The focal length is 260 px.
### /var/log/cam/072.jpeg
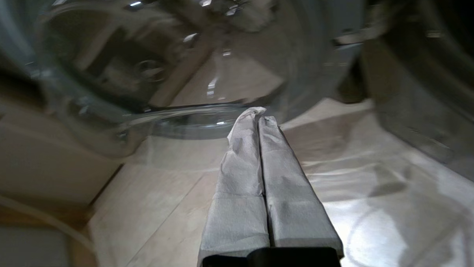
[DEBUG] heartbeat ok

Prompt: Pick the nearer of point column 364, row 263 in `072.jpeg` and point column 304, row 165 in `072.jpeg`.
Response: point column 364, row 263 in `072.jpeg`

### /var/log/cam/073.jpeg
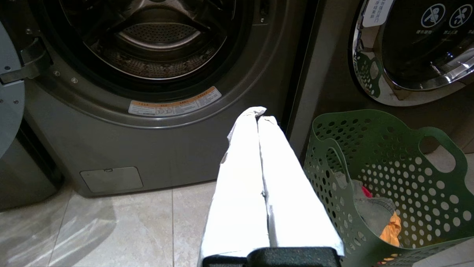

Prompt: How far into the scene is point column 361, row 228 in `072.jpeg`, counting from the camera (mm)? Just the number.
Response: 678

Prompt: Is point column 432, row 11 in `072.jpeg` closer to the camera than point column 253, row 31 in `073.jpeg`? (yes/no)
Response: yes

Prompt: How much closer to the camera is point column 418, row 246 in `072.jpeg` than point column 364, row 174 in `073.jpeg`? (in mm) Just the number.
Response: 240

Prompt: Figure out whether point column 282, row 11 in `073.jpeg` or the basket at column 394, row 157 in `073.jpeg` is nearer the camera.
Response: point column 282, row 11 in `073.jpeg`

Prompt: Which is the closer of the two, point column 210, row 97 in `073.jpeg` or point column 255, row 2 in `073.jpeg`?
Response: point column 255, row 2 in `073.jpeg`

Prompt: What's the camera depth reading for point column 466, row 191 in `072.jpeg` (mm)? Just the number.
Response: 589

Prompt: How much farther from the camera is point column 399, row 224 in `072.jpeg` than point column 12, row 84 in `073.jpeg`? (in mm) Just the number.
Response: 189

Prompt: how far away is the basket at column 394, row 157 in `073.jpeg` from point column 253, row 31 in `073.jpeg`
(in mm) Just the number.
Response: 529

